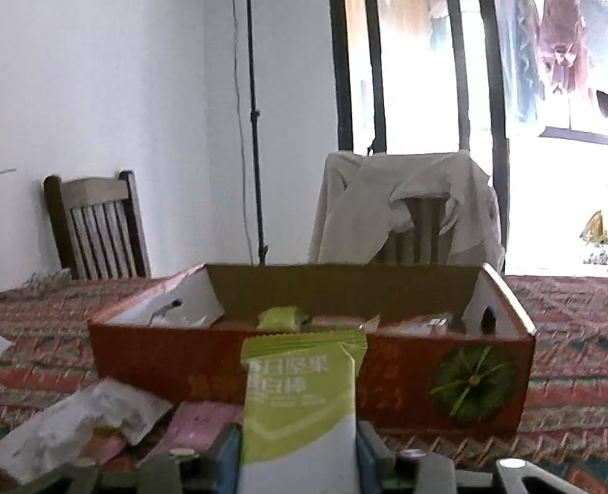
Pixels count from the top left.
Query: Distance of pixel column 93, row 304 relative to the orange box at column 158, row 361?
Result: approx. 414 mm
Query: Looking at this photo, what's the depth of the orange box at column 158, row 361?
Result: approx. 317 mm
Query: quick check: the green nut bar at column 301, row 423 or pixel column 583, row 192 closer to cam?
Result: the green nut bar at column 301, row 423
Query: How far off is pixel column 72, row 448 from whoever took this picture?
Result: approx. 230 mm
Query: What's the depth of pixel column 93, row 304 in this frame?
Result: approx. 665 mm
Query: If you stretched a string from the green nut bar at column 301, row 423 straight to pixel column 235, row 165, how long would it be?
Result: approx. 2006 mm
